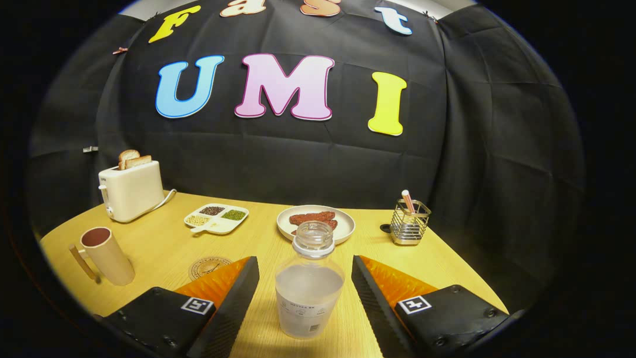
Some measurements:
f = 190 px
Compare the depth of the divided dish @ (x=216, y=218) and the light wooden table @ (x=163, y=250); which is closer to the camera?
the light wooden table
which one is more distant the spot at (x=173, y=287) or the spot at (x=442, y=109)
the spot at (x=442, y=109)
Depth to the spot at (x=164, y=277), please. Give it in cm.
21.0 cm
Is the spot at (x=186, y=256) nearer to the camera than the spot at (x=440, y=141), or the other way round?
the spot at (x=186, y=256)
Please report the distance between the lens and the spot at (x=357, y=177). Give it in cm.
72.8 cm
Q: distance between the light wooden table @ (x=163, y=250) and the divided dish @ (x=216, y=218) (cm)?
18.2 cm
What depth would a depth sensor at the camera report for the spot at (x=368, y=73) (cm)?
64.5 cm
